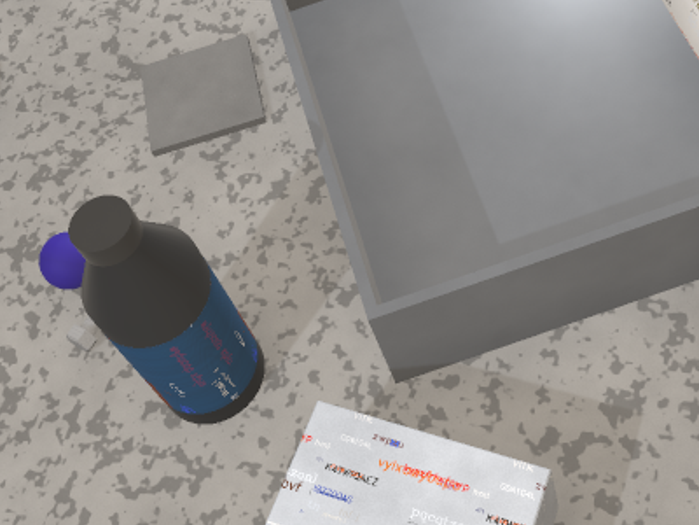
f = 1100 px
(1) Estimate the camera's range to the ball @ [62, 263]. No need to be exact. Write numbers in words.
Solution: Sixty-five centimetres.
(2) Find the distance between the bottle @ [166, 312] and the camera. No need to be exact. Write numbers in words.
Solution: Fifty-two centimetres.
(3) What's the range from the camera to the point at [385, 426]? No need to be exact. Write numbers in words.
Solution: Fifty-three centimetres.
